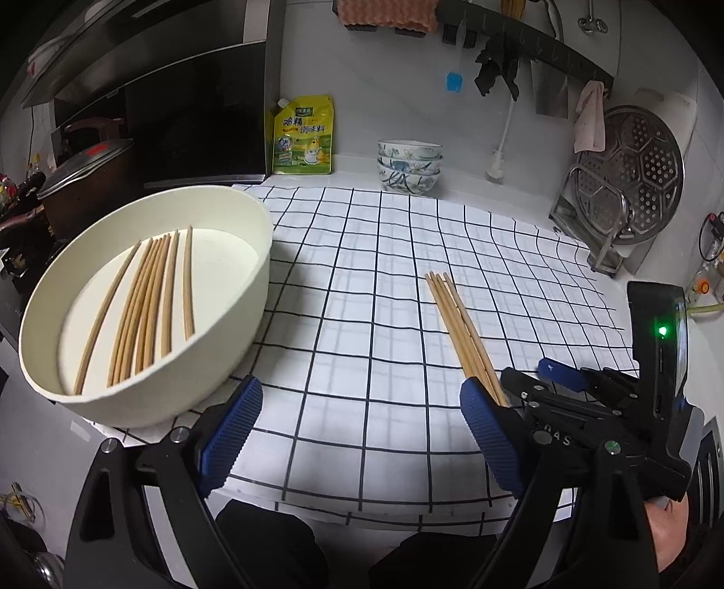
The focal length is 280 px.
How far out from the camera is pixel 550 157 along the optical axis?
461 millimetres

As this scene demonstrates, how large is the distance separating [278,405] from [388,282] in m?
0.176

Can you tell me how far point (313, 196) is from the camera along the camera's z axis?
1.380 ft

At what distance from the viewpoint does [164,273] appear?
0.793ft

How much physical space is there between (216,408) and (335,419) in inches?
4.60

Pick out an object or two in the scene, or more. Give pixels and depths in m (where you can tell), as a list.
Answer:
- steamer rack [634,181]
- lidded pot [86,181]
- yellow refill pouch [303,136]: 0.487 m
- cream bowl [235,317]: 0.159 m
- checked cloth [371,290]: 0.289 m

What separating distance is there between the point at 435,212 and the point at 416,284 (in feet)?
0.598

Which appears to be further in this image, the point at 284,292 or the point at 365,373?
the point at 284,292

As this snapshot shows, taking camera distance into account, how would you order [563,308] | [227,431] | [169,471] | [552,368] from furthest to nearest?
[563,308]
[552,368]
[227,431]
[169,471]

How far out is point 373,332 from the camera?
0.250 meters

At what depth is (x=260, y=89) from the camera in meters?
0.370

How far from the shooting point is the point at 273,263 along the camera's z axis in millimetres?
306

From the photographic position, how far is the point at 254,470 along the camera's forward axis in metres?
0.147

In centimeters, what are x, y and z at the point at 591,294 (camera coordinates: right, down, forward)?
(37.5, -1.6, 33.8)

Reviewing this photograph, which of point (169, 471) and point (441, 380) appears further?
point (441, 380)

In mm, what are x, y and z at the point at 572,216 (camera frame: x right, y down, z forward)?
(526, -218, 520)

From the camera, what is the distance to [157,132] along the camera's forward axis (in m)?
0.405

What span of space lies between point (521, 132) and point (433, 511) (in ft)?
2.156
